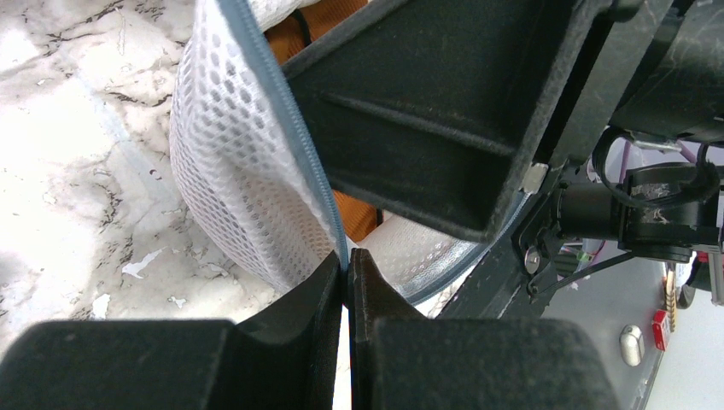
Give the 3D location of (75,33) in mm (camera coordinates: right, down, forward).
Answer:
(-122, -74, 154)

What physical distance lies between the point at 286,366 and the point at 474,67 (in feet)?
0.245

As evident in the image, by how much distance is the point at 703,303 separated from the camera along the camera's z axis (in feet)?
4.502

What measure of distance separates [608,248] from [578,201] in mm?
153

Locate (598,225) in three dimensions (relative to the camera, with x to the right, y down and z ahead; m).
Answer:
(0.246, 0.016, 0.388)

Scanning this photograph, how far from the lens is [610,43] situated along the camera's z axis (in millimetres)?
84

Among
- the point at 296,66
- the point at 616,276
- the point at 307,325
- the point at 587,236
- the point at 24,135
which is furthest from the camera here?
the point at 616,276

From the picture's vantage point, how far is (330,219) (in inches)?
4.34

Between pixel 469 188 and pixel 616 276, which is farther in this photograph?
pixel 616 276

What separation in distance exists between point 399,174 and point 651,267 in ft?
2.639

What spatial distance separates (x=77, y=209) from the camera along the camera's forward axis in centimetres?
15.7

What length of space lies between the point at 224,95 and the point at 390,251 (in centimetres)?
10.8

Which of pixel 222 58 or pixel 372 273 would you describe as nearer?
pixel 222 58

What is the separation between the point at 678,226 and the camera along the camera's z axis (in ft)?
1.045

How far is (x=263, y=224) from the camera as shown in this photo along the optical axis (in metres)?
0.123

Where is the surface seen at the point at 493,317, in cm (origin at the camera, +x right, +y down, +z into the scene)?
(12.5, 10.5, 35.9)

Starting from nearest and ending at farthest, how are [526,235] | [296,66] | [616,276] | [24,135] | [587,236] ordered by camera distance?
[296,66], [24,135], [526,235], [587,236], [616,276]

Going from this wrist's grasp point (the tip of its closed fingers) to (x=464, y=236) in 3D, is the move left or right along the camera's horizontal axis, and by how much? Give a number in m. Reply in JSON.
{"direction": "right", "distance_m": 0.032}

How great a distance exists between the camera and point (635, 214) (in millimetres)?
347

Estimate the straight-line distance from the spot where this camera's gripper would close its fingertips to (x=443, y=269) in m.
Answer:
0.047

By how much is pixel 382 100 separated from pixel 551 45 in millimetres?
39

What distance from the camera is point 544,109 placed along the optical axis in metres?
0.078

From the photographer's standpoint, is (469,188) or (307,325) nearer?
(307,325)

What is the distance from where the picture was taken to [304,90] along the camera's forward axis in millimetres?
95

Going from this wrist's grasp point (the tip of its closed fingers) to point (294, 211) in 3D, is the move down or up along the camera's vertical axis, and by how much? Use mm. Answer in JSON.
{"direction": "up", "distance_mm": 18}

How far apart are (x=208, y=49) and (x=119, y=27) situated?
11.5 centimetres

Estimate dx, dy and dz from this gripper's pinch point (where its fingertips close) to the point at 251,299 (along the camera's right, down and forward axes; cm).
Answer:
(-5.7, 3.2, 5.8)
